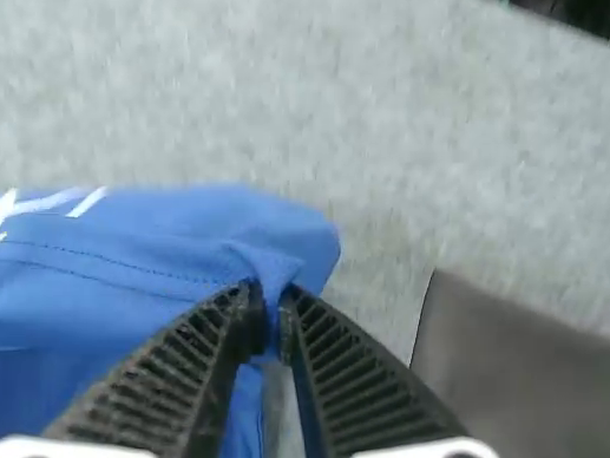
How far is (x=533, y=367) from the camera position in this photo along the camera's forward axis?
0.250 m

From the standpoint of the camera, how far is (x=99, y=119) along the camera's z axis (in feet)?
0.942

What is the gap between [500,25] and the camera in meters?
0.314

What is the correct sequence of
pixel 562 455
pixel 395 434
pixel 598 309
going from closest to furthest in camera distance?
pixel 395 434, pixel 562 455, pixel 598 309

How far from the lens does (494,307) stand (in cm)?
25.7

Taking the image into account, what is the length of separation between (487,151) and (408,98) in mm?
53

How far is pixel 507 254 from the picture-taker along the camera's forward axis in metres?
0.292

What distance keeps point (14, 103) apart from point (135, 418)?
0.257 m

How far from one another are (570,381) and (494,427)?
0.041 meters

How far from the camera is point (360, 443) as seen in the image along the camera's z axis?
85 mm

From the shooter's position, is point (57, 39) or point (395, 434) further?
point (57, 39)

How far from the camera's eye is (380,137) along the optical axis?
0.297 meters

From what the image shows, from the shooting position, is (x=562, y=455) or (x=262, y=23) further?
(x=262, y=23)

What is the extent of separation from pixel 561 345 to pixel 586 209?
0.089m

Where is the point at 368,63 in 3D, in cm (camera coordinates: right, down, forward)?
(3.6, -9.5, 30.4)

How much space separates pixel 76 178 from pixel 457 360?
21.2cm

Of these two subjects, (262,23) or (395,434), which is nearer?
(395,434)

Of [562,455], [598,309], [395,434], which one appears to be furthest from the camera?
[598,309]

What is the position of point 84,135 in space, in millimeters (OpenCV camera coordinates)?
(-118, -50, 285)

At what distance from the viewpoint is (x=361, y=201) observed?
291 millimetres

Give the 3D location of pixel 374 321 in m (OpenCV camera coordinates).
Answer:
(0.036, 0.048, 0.281)

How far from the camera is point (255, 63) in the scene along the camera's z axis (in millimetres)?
299
